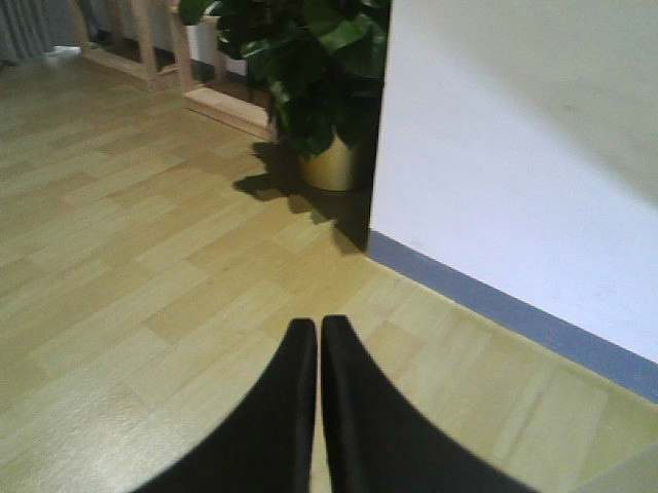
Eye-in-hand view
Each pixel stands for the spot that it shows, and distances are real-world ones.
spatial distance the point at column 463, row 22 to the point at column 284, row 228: 88.5 centimeters
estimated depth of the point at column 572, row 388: 121.3 centimeters
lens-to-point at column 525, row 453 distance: 107.0 centimeters
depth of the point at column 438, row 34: 113.9 centimeters
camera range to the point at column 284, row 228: 172.9 centimeters
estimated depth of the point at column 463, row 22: 109.2 centimeters
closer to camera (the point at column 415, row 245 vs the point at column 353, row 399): the point at column 353, row 399
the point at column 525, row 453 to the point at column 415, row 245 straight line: 59.5 centimeters
